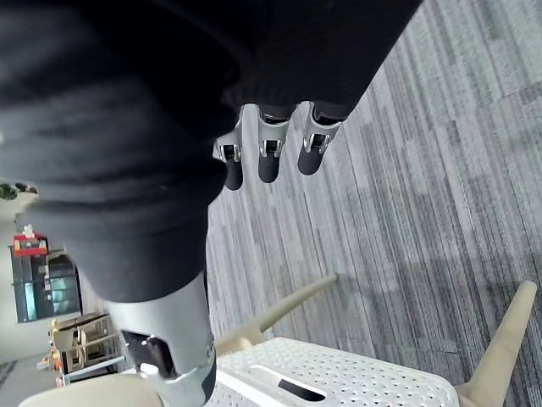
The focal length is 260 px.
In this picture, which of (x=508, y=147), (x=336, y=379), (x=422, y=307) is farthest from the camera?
(x=422, y=307)

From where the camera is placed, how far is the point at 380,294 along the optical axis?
2.295 ft

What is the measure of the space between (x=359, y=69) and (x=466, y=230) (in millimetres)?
619

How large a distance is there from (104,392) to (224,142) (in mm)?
444

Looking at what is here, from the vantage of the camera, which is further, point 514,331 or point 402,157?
point 402,157

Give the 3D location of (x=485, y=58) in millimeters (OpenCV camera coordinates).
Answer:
(428, -299, 481)

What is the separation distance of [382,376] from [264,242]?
0.822 meters

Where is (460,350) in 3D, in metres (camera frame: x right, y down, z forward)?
(0.434, 0.302, 0.557)

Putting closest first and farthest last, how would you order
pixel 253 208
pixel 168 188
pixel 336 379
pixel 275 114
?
pixel 168 188
pixel 275 114
pixel 336 379
pixel 253 208

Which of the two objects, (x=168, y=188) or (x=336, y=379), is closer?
(x=168, y=188)

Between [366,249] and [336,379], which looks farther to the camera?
[366,249]

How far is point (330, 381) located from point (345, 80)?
0.315 m

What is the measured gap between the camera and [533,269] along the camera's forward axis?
456 mm

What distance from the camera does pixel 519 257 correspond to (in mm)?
471

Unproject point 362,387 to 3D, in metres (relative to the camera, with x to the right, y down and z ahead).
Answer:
(0.105, 0.183, 0.268)

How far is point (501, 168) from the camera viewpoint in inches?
18.93

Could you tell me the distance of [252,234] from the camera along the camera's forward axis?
115.4 cm

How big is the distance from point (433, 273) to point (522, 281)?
15.2 cm

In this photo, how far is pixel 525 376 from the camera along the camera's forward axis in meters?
0.469

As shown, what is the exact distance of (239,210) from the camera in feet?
4.012

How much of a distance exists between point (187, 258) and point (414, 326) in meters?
0.745

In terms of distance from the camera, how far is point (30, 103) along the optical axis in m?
0.035

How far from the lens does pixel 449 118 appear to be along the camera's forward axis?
53.8cm
